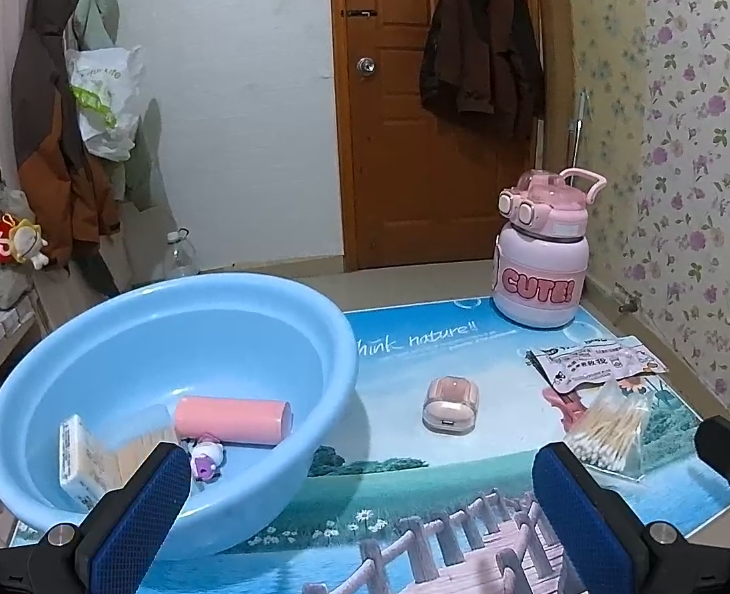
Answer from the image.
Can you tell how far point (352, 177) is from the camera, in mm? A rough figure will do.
1663 mm from the camera.
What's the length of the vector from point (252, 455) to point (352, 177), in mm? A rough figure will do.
They're about 1518 mm apart.
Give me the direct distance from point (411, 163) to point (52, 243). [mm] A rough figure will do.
Roughly 1376 mm.
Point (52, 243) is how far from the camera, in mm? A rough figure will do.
It's about 876 mm away.
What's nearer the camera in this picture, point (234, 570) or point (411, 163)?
Closer: point (234, 570)
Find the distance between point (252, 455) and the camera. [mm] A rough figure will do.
Depth: 276 mm.
